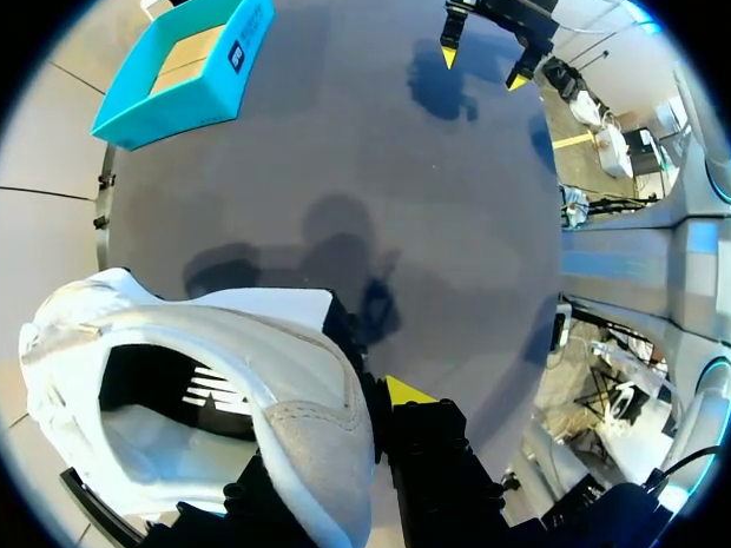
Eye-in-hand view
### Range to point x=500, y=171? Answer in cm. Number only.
38.1

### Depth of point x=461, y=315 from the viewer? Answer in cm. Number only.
39.2

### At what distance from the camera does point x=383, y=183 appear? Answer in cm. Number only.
36.6

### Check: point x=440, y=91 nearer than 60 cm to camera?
Yes

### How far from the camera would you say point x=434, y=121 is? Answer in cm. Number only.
36.5

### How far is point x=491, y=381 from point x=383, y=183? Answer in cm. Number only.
41.1

